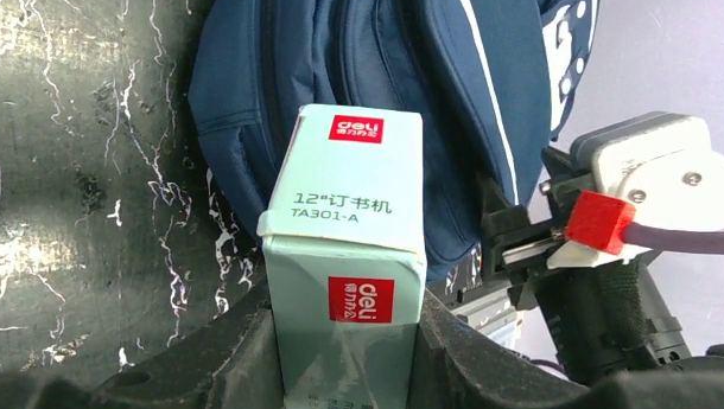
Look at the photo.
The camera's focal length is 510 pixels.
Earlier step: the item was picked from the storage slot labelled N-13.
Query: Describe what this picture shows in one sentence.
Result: A gripper holds a pale green deli box above a dark, worn surface, with a navy blue fabric bag behind it and another mechanical device at the right.
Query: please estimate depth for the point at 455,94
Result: around 0.311 metres
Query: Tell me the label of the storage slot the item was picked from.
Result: Slot N-13
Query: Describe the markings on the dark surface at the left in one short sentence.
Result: It is covered in irregular pale, crack-like lines and worn patches.
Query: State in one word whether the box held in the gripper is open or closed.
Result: Closed
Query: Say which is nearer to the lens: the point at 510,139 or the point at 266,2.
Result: the point at 266,2
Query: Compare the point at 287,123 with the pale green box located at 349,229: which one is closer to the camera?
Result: the pale green box located at 349,229
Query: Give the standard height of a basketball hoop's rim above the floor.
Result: 10 feet (about 3.05 m)
